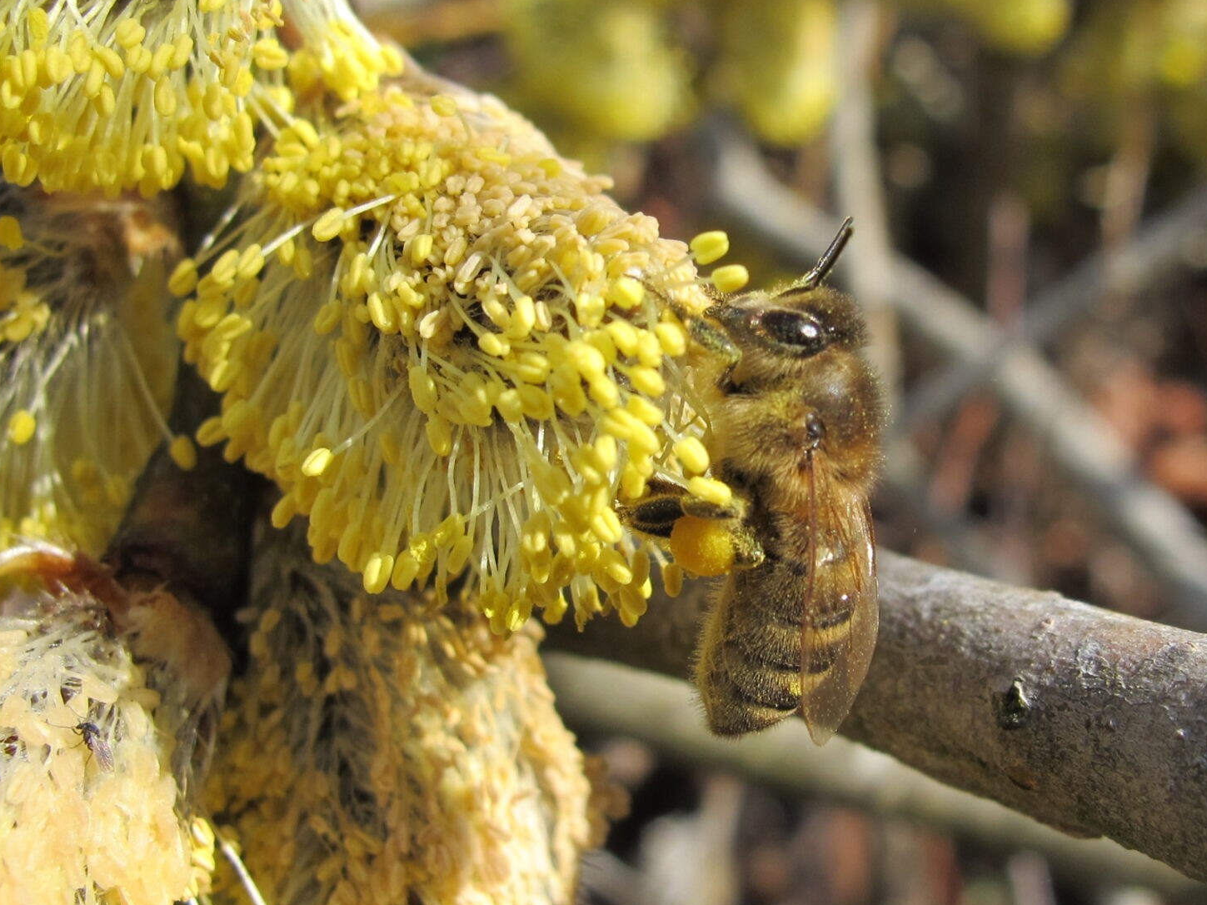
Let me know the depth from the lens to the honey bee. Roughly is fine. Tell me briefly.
Roughly 6 cm.
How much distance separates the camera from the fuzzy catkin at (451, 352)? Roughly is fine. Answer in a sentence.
The fuzzy catkin at (451, 352) sits about 5 cm away.
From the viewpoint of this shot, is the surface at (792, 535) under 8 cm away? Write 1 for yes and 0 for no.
1
